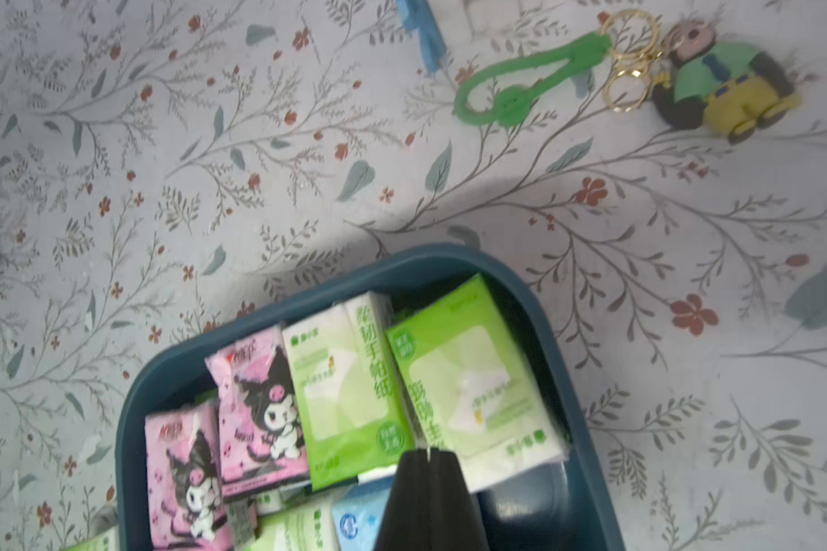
need distance the green-and-white pack at (x=468, y=376) to the keychain at (x=726, y=88)
Tell me briefly.
Answer: roughly 173 millimetres
So how far away from us is the keychain at (x=726, y=88) in this picture? Tell me briefly.
Answer: 176 millimetres, roughly.
Does the green-and-white pack at (x=468, y=376) fit in 30 millimetres of space side to side? (yes/no)
Answer: no
Work out how far the green clip at (x=584, y=53) is from the camera's viewpoint. Tell me briefly.
Answer: Maybe 214 millimetres.
What depth would a depth sensor at the camera report for the green-and-white pack at (x=468, y=376)? Answer in a sentence.
Answer: The camera is 157 millimetres from the green-and-white pack at (x=468, y=376).
